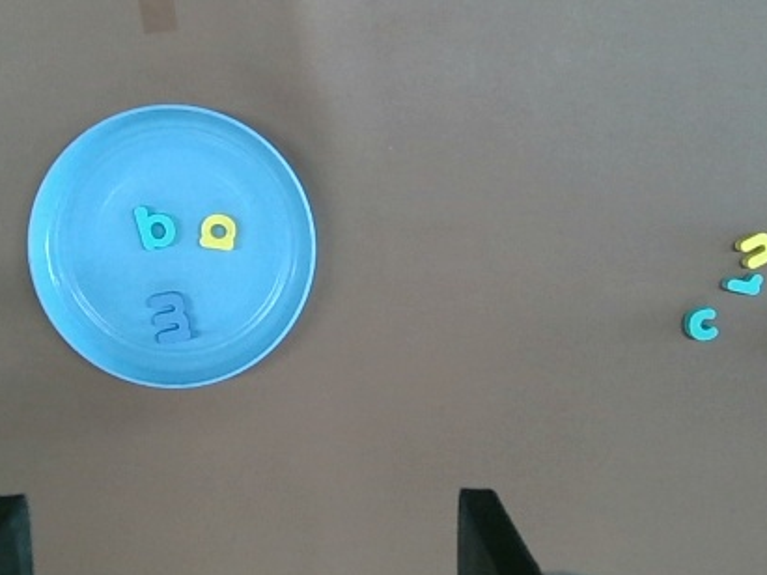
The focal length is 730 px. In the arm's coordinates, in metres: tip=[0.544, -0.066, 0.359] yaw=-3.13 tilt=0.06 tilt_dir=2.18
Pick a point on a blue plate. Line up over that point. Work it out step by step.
Blue plate: pixel (172, 232)
Where the gripper would land: (261, 249)
Error right in the image ≈ -0.062 m
Error up in the image ≈ 0.015 m
Image right, in the arm's axes = (cos(yaw), sin(yaw)) = (cos(-3.13), sin(-3.13)) = (-1.000, -0.012)
Image up, in the arm's axes = (-sin(yaw), cos(yaw)) = (0.012, -1.000)
Move = error right × image right + error up × image up = -0.062 × (-1.000, -0.012) + 0.015 × (0.012, -1.000) = (0.062, -0.014) m
Goal = tip + move = (0.544, -0.066) + (0.062, -0.014) = (0.606, -0.080) m
Length of the move = √(0.062² + (-0.014)²) = 0.064 m
Lined up before the move (within 0.02 m)? 0.064 ≥ 0.02, so no
